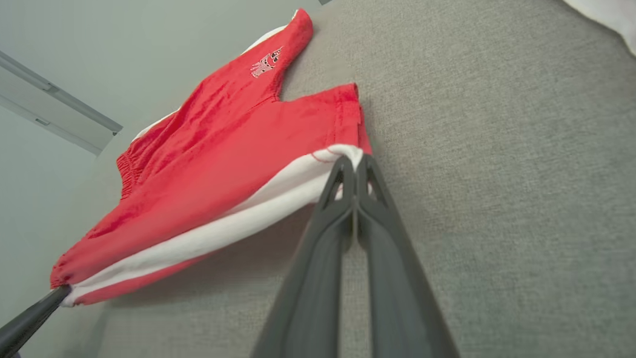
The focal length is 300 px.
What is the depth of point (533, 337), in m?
0.12
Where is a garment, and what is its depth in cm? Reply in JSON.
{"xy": [220, 156], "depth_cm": 26.6}
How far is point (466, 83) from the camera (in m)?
0.19
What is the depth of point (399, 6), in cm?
28.8
